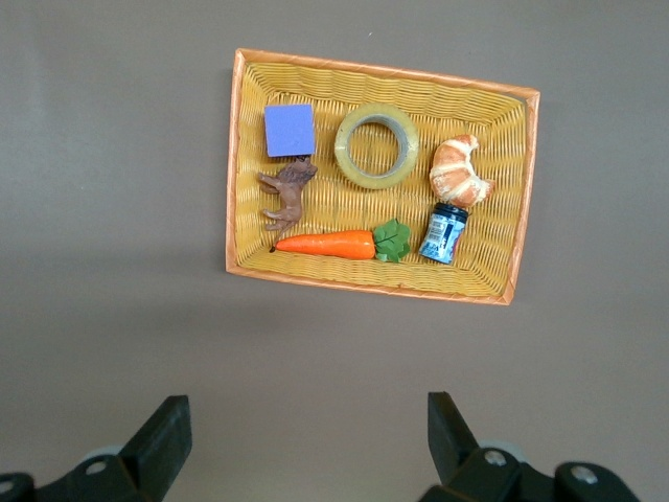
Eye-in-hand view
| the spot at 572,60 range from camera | 57 cm |
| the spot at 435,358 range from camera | 62 cm |
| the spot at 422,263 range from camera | 60 cm |
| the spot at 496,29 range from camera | 57 cm |
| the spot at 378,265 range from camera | 58 cm |
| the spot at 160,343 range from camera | 60 cm |
